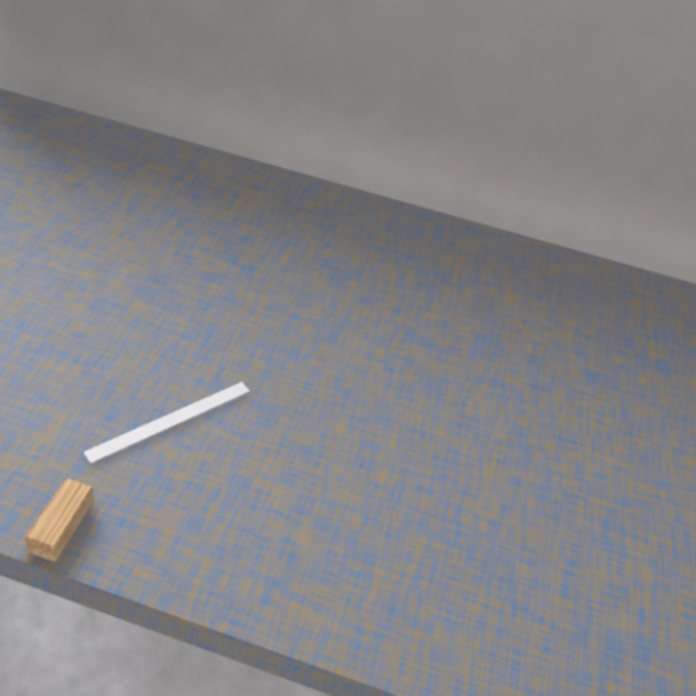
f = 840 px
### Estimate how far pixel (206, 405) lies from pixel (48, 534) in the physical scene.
0.179 metres

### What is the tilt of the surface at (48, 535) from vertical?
88 deg

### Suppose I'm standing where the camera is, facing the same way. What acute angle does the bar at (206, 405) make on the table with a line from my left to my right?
40 deg

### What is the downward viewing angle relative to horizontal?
43 deg

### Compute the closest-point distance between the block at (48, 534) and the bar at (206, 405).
0.030 metres

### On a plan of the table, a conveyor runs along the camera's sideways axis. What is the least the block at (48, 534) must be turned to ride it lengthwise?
74 deg

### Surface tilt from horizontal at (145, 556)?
0 deg

